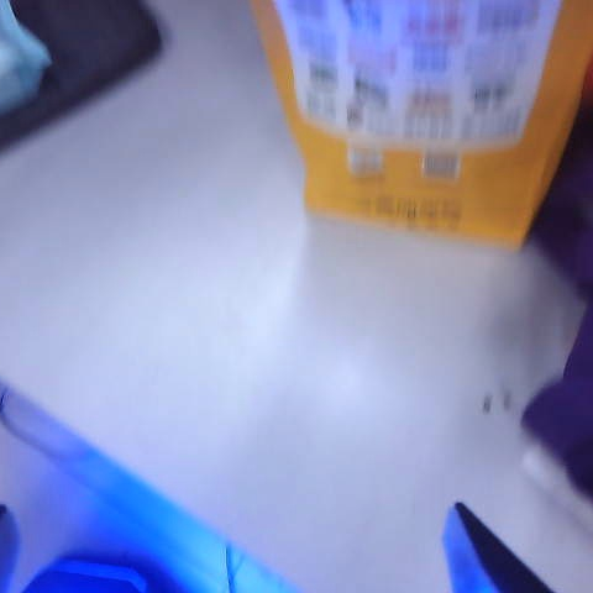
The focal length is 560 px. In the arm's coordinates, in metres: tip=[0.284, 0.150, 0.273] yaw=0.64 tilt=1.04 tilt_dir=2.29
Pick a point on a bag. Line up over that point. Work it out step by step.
Bag: pixel (431, 108)
Where the gripper would land: (330, 567)
Gap right in the image ~ 0.060 m
Gap up in the image ~ 0.187 m
Image right, in the arm's axes = (cos(yaw), sin(yaw)) = (cos(0.64), sin(0.64)) = (0.802, 0.597)
Image up, in the arm's axes = (-sin(yaw), cos(yaw)) = (-0.597, 0.802)
Move = gap right * image right + gap up * image up = 0.060 * (0.802, 0.597) + 0.187 * (-0.597, 0.802) = (-0.064, 0.186) m
Target = tip + move = (0.284, 0.150) + (-0.064, 0.186) = (0.220, 0.336) m
Distance to move = sqrt((-0.064)**2 + 0.186**2) = 0.197 m
Lined up already (within 0.02 m)? 0.197 >= 0.02, so no
